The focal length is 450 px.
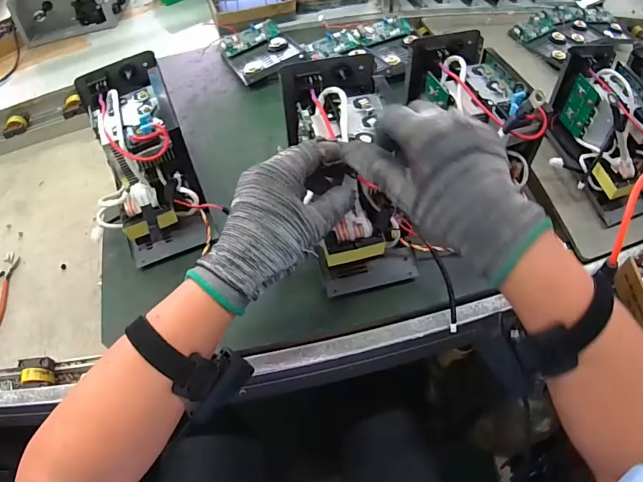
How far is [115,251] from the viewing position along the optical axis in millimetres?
542

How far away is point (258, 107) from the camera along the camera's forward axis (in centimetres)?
68.1

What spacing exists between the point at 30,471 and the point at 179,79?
661mm

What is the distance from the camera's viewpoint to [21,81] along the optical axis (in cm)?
78.0

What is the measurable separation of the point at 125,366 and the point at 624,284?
1.890 ft

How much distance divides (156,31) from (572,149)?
2.748ft

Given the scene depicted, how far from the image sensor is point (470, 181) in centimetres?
29.2

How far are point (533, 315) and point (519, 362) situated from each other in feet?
0.172

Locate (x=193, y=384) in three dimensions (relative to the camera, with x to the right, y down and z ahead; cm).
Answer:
(-9.7, 11.2, 32.5)

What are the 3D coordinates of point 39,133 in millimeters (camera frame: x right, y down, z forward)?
(-569, -224, 767)

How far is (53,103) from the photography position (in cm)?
78.1

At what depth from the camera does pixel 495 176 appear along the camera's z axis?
300mm

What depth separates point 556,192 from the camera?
1.961 ft

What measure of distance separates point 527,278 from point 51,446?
1.144ft

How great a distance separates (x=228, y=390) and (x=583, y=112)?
598 millimetres

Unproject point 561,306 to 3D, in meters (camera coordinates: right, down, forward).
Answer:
(0.164, 0.044, 0.271)

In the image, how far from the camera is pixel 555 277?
0.895ft

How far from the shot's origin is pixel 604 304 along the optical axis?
0.268m
